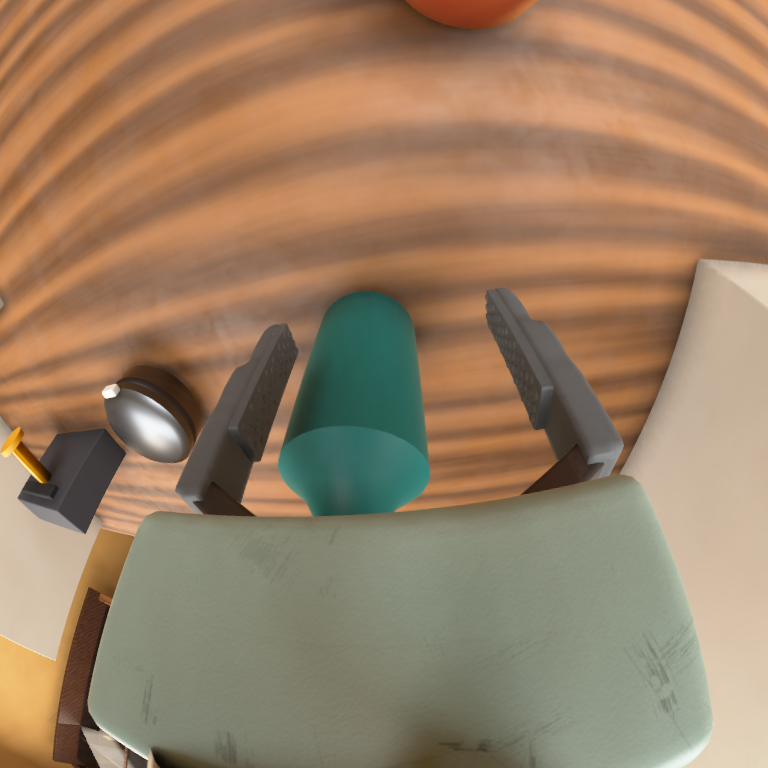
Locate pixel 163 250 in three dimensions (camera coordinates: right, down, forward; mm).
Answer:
(-158, -96, 189)

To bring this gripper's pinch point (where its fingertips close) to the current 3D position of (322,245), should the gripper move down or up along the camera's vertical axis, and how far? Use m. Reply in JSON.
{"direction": "up", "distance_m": 0.062}

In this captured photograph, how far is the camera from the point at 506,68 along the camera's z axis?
0.118m

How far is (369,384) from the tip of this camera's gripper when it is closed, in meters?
0.028

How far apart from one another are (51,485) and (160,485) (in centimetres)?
17.1

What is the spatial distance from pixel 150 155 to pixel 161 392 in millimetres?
187

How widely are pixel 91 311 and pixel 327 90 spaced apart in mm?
267

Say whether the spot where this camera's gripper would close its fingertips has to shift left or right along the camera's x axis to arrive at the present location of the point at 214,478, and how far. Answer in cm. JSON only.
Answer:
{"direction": "left", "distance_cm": 4.5}

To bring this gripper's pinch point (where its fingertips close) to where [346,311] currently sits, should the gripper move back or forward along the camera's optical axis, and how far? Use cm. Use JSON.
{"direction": "forward", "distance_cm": 6.3}

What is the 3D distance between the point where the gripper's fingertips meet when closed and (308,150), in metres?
0.120

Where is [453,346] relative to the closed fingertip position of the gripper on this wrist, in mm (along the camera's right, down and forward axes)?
(50, -2, 110)

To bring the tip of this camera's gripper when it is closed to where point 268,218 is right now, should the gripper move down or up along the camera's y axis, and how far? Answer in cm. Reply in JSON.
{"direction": "up", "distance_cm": 7.8}

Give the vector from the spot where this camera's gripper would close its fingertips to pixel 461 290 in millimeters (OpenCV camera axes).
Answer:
(51, -37, 81)

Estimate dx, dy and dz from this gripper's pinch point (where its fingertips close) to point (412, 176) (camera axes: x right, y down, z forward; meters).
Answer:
(0.015, -0.094, 0.034)

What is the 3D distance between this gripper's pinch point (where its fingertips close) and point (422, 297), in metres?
0.094

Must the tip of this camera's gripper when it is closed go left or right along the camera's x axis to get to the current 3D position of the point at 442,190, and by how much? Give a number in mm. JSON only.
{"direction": "right", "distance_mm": 33}

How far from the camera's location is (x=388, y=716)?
0.072ft

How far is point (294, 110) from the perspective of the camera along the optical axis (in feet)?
0.456

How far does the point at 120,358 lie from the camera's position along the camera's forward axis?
25.0 centimetres

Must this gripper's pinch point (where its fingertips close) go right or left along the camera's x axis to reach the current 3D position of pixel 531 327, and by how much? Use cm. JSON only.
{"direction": "right", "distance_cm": 4.4}
